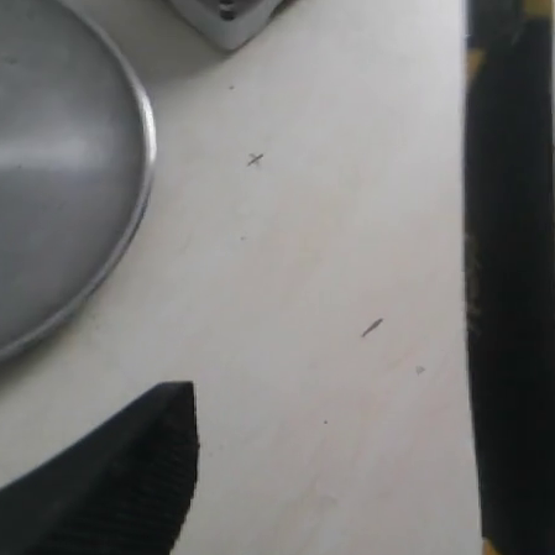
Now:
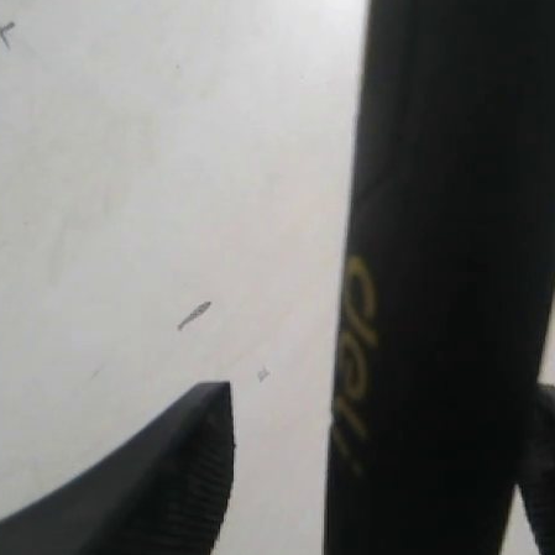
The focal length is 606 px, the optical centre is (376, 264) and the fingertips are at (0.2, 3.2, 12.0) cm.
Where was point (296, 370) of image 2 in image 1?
[443, 367]
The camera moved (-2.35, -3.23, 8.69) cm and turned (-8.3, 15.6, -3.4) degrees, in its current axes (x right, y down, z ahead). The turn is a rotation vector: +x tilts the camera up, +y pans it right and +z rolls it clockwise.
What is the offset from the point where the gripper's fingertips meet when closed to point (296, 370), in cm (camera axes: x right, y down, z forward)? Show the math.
In image 1: (443, 367)
Lens distortion: small
Corrected for the turn = (443, 367) rotated by (8.3, -15.6, 3.4) degrees = (273, 277)
Disparity in y = 277 - 370 = -93 px
Pixels from centre = 277 - 264 = 13 px
Depth = (focal length * move down - pixels from centre * move ahead) / disparity = (606 * (-3.23) - 13 * 8.69) / (-93) = (-1957.38 - 112.97) / (-93) = -2070.35 / (-93) = 22.3 cm
Right of the camera = (x - centre x) * depth / focal length = (296 - 376) * 22.3 / 606 = -2.9 cm
Down from the camera = (y - centre y) * depth / focal length = (370 - 264) * 22.3 / 606 = 3.9 cm
Offset = (right, down, depth) - fingertips = (-2.9, 3.9, 22.3) - (0.2, 3.2, 12.0) = (-3.1, 0.7, 10.3) cm
Between the fingers? no
